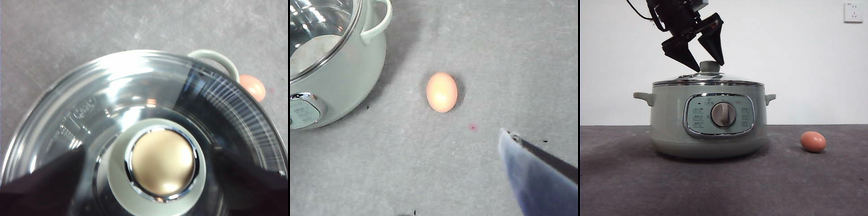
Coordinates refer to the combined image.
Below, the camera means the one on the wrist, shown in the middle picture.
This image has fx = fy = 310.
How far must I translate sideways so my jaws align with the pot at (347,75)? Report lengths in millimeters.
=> It's 67 mm to the left.
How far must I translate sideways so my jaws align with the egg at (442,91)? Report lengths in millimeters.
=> It's 58 mm to the right.
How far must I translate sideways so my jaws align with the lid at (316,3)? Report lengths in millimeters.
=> It's 129 mm to the left.
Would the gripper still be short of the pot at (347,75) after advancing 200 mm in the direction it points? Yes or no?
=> yes
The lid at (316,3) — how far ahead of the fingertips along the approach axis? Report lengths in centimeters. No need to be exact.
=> The lid at (316,3): 37 cm.
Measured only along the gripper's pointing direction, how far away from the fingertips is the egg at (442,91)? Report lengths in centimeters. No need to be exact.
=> That'd be 27 cm.
